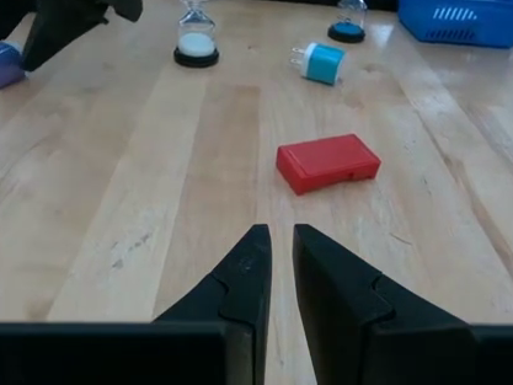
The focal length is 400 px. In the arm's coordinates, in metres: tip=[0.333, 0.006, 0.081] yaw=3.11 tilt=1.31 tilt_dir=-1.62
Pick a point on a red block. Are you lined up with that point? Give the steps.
Red block: at (327, 161)
Spot straight below the gripper: below the image
Error right in the image ≈ 0.050 m
Error up in the image ≈ 0.136 m
Image right, in the arm's axes = (cos(yaw), sin(yaw)) = (cos(3.11), sin(3.11)) = (-1.000, 0.032)
Image up, in the arm's axes = (-sin(yaw), cos(yaw)) = (-0.032, -1.000)
Move = error right * image right + error up * image up = 0.050 * (-1.000, 0.032) + 0.136 * (-0.032, -1.000) = (-0.054, -0.134) m
Goal = tip + move = (0.333, 0.006) + (-0.054, -0.134) = (0.279, -0.128) m
Distance to move = sqrt((-0.054)^2 + (-0.134)^2) = 0.144 m
Lined up (within 0.02 m)? 0.144 >= 0.02, so no
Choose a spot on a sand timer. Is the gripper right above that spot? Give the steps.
Sand timer: at (196, 6)
Spot straight below the gripper: below the image
Error right in the image ≈ -0.054 m
Error up in the image ≈ 0.316 m
Image right, in the arm's axes = (cos(yaw), sin(yaw)) = (cos(3.11), sin(3.11)) = (-1.000, 0.032)
Image up, in the arm's axes = (-sin(yaw), cos(yaw)) = (-0.032, -1.000)
Move = error right * image right + error up * image up = -0.054 * (-1.000, 0.032) + 0.316 * (-0.032, -1.000) = (0.044, -0.318) m
Goal = tip + move = (0.333, 0.006) + (0.044, -0.318) = (0.377, -0.312) m
Distance to move = sqrt(0.044^2 + (-0.318)^2) = 0.321 m
Lined up (within 0.02 m)? 0.321 >= 0.02, so no
